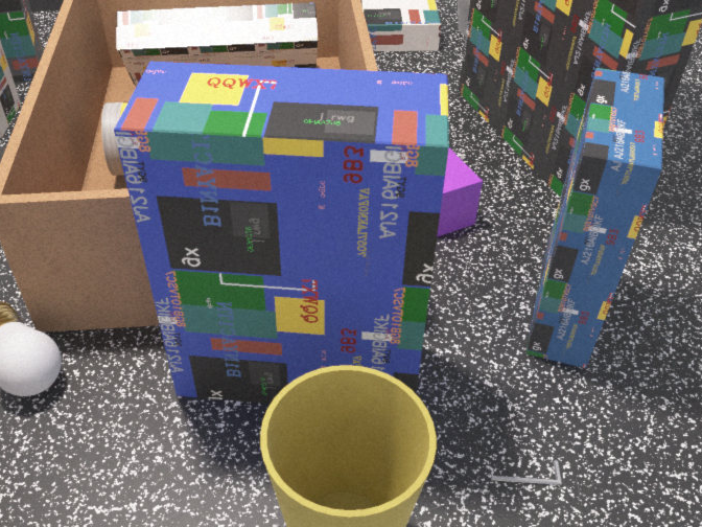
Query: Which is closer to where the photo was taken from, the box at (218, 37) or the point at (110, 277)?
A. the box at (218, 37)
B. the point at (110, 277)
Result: B.
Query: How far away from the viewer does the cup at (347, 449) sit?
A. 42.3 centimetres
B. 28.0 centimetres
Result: A.
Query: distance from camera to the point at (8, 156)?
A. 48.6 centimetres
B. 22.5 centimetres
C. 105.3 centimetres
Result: A.
